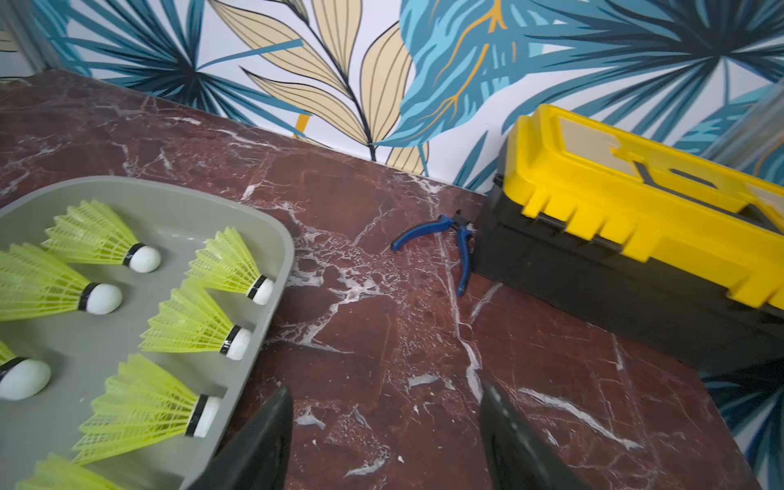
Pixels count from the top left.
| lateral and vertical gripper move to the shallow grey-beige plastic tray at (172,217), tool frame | left: 246 mm and down: 29 mm |
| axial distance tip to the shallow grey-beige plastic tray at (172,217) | 229 mm |
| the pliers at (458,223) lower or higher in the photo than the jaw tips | higher |
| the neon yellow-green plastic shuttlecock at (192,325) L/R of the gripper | left |
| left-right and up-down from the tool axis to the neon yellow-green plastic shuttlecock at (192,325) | left: 162 mm and down: 73 mm |
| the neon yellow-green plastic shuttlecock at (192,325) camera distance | 229 mm |
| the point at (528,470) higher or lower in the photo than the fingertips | lower |
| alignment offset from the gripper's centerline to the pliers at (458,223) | right: 110 mm and down: 79 mm |
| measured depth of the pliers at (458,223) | 427 mm |
